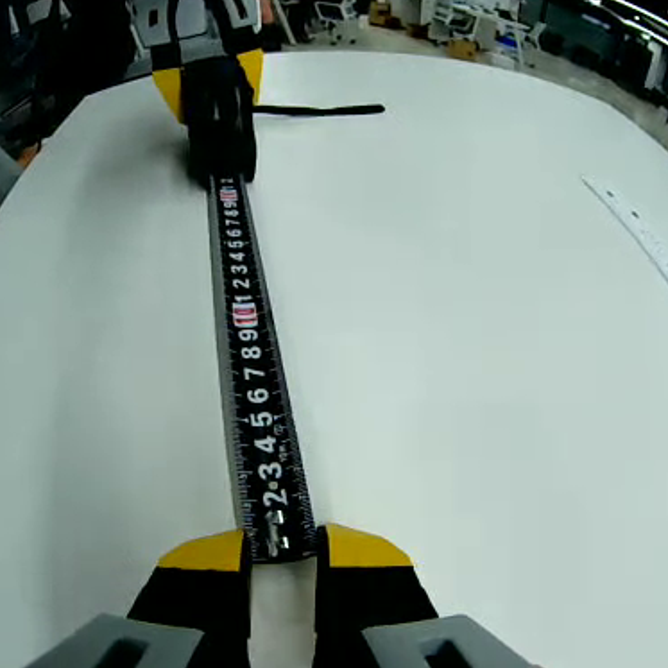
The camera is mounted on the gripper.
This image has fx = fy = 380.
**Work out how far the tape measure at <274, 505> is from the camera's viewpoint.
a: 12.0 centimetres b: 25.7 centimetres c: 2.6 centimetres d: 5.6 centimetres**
a

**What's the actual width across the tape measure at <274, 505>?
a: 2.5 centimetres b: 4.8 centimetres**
a

